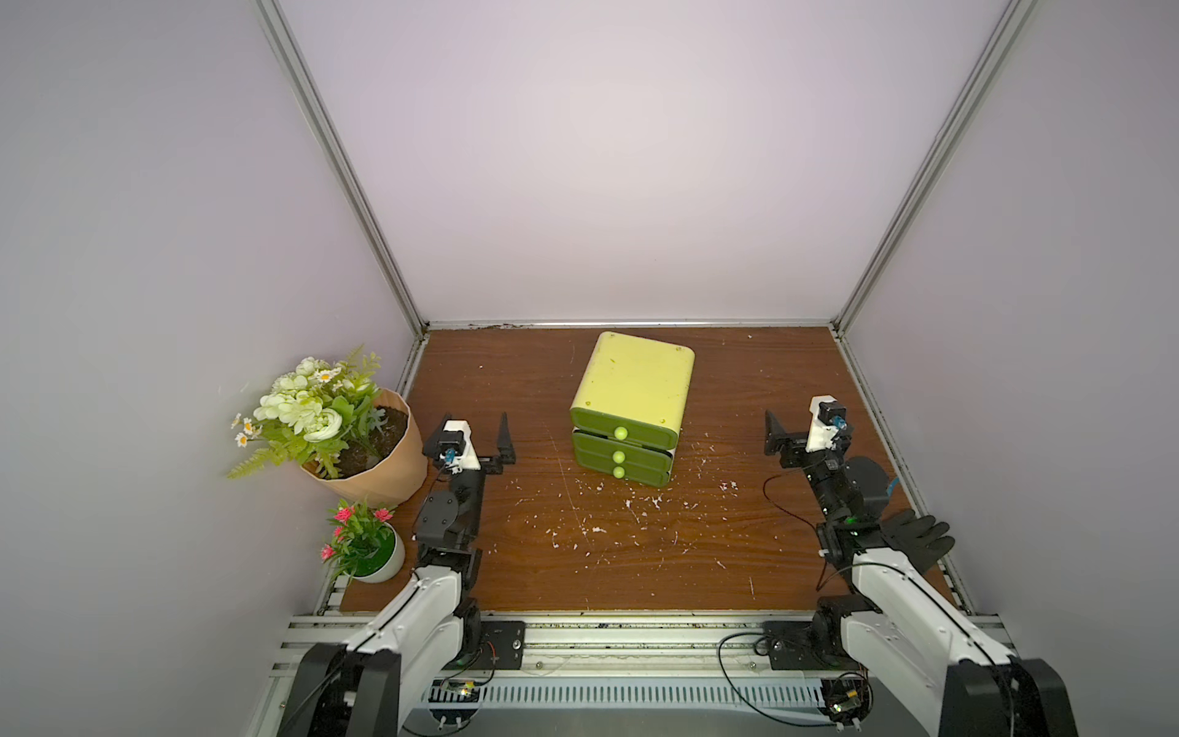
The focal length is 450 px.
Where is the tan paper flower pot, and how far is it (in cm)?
(384, 468), 77.7 cm
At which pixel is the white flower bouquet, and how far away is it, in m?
(326, 411), 0.690 m
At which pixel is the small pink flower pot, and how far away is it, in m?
(367, 544), 0.784 m
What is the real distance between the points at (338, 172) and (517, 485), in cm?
73.6
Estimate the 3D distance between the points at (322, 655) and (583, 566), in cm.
47.3
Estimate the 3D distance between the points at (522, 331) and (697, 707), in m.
0.918
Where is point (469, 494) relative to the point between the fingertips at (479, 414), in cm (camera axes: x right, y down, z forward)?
0.9, 11.5, -8.6
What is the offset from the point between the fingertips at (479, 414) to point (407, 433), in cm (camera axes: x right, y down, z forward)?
-14.2, 3.8, 3.8
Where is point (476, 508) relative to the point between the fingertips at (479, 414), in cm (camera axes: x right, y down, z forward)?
1.9, 13.7, -8.3
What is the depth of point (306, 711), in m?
0.411
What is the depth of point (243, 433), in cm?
63.4
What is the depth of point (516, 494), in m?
0.941
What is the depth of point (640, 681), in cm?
72.3
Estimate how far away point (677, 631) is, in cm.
77.7
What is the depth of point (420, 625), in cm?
52.6
